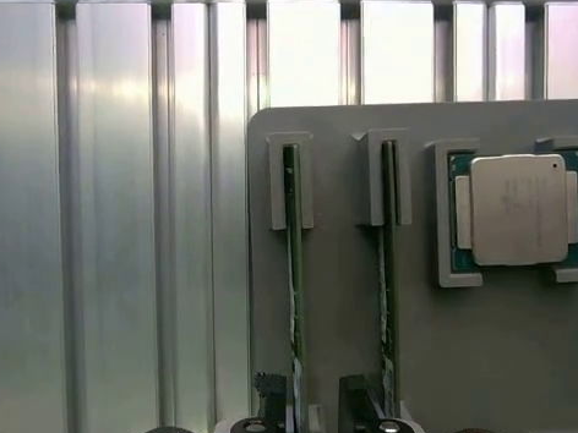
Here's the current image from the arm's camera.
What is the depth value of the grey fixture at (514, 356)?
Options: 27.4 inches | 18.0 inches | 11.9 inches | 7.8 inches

7.8 inches

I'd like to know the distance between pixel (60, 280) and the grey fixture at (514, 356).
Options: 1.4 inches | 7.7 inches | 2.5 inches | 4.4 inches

7.7 inches

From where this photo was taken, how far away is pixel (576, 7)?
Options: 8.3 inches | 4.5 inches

8.3 inches

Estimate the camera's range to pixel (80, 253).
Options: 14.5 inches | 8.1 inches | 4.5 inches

8.1 inches

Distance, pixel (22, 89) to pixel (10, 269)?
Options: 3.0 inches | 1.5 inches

3.0 inches

